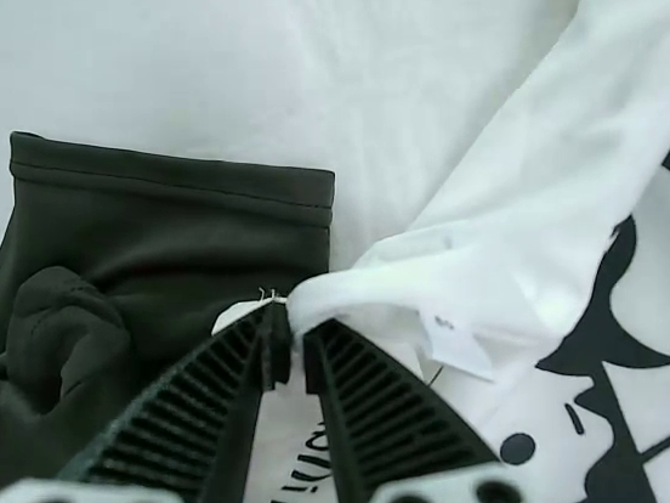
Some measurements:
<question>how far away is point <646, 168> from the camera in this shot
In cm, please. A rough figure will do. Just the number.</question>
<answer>14</answer>
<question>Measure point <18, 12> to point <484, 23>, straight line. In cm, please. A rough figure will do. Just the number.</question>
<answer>21</answer>
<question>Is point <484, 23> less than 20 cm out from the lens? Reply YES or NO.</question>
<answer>YES</answer>
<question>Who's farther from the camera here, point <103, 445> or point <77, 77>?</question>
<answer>point <77, 77></answer>
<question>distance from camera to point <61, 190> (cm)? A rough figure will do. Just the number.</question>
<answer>22</answer>
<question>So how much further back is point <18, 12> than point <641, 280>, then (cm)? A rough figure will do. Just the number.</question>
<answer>10</answer>
